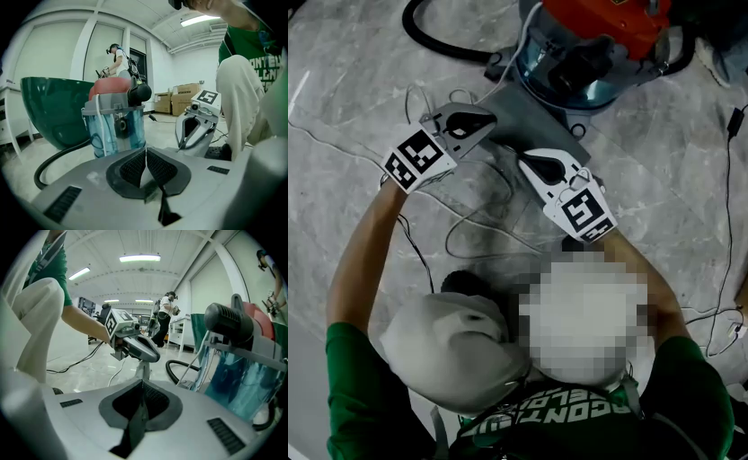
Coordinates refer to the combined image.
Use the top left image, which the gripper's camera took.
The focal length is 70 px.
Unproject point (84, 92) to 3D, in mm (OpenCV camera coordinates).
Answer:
(-473, -176, 417)

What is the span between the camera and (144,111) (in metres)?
1.73

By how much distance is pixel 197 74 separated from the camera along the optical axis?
77.39 inches

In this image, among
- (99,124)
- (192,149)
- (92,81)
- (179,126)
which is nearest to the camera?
(192,149)

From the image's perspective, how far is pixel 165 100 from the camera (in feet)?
5.09

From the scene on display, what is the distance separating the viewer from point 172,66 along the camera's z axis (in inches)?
96.66

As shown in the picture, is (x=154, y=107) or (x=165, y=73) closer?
(x=154, y=107)

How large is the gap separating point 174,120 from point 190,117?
1001 mm

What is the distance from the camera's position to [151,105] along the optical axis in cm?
185.1

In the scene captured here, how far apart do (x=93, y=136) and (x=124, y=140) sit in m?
0.13

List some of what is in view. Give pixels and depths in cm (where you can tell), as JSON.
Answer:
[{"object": "green tub", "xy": [54, 112]}, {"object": "vacuum cleaner", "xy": [118, 121], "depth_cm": 22.5}]

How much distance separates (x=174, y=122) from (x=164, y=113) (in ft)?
2.23

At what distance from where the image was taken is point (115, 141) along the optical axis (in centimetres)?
23.3

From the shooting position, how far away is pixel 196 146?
0.384 feet

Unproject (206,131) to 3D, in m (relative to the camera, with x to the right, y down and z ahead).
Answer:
(0.147, 0.041, 0.127)

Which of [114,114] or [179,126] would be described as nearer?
[179,126]

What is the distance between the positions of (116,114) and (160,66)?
97.92 inches

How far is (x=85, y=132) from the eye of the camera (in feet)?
1.59
